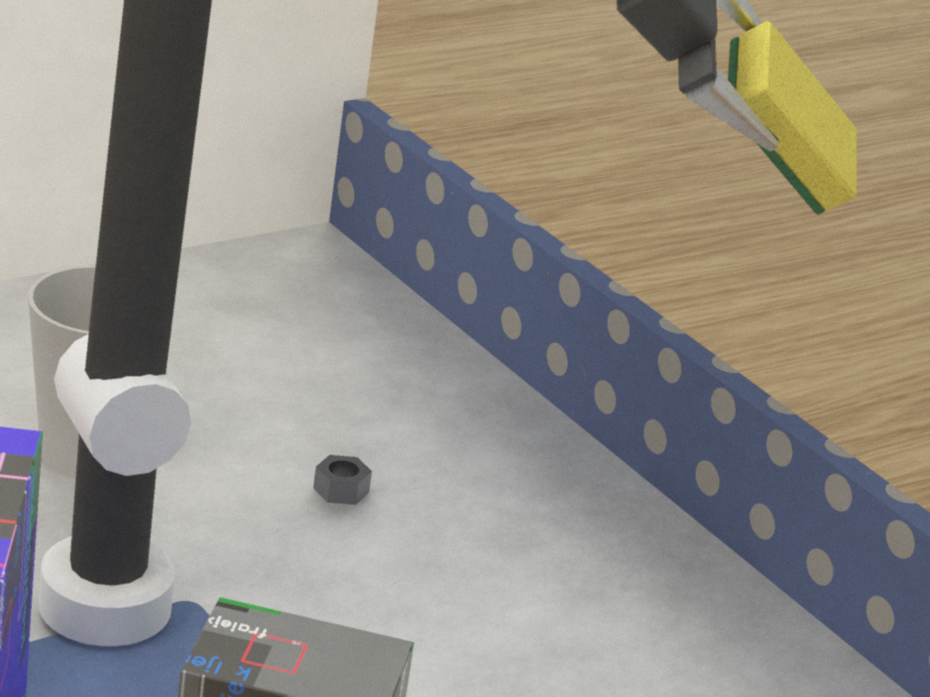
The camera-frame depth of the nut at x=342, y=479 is 5.3 feet.
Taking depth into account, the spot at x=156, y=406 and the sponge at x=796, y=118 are 1.4 feet apart.
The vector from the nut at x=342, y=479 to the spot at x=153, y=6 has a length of 1.4 feet.
